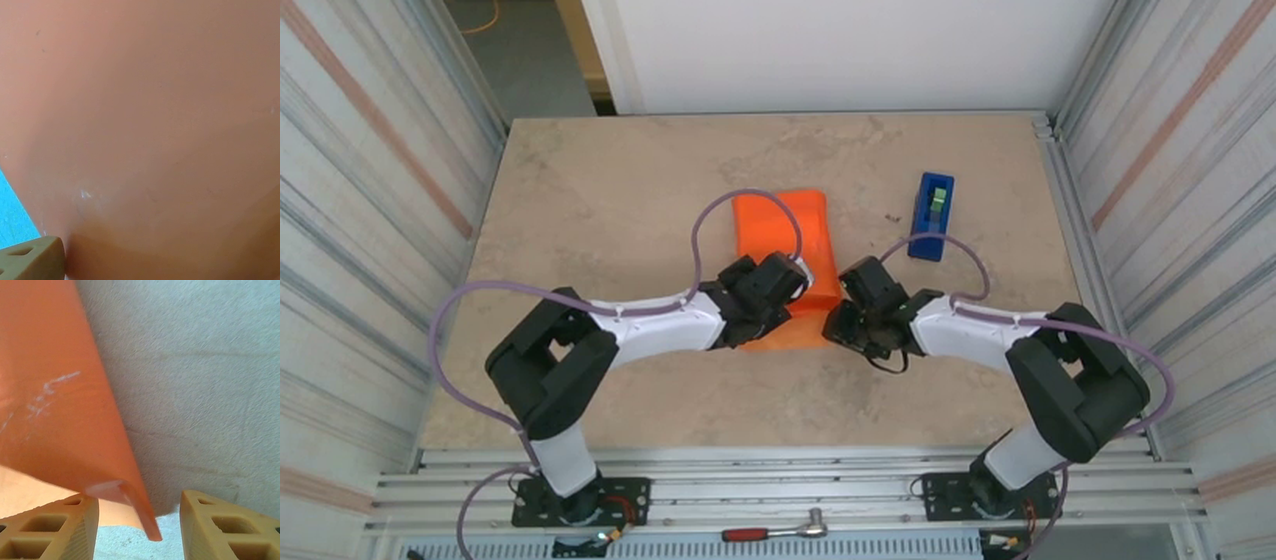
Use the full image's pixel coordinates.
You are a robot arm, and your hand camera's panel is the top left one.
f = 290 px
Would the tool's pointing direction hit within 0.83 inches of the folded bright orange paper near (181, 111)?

No

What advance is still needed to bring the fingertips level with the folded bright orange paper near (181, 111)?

0.2 inches

